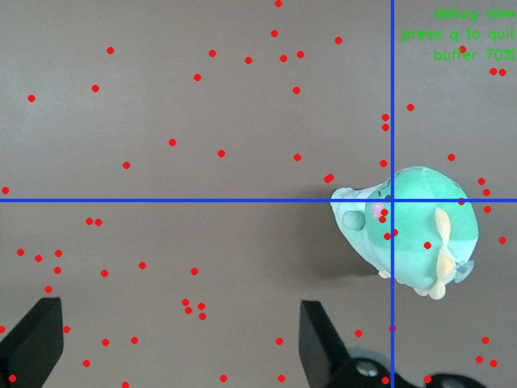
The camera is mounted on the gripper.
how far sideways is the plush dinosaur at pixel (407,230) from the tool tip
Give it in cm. right by 20.4 centimeters
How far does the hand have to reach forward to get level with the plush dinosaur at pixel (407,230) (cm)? 22.3 centimeters
